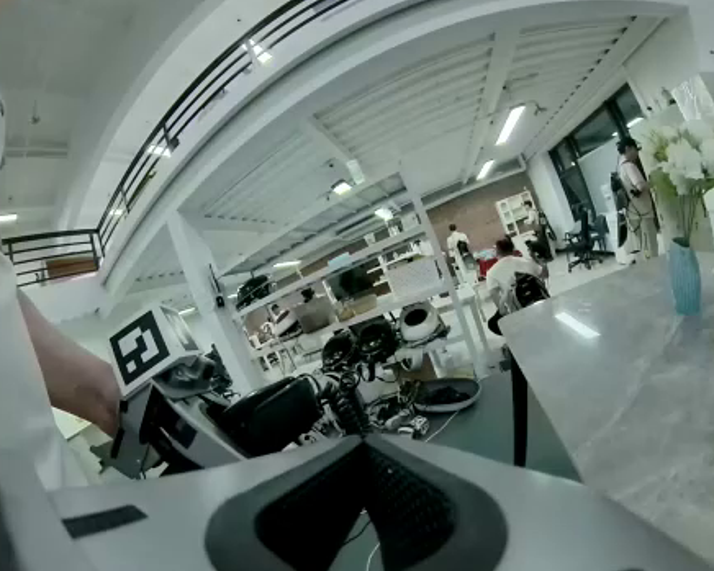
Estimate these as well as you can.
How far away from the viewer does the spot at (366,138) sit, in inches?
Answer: 110.6in
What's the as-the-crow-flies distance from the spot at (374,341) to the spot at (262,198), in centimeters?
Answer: 269.9cm
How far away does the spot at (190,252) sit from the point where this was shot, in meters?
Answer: 2.160m
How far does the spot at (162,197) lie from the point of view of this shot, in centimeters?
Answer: 222.2cm
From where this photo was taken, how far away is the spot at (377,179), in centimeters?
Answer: 155.5cm
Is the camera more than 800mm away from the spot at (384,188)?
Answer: Yes
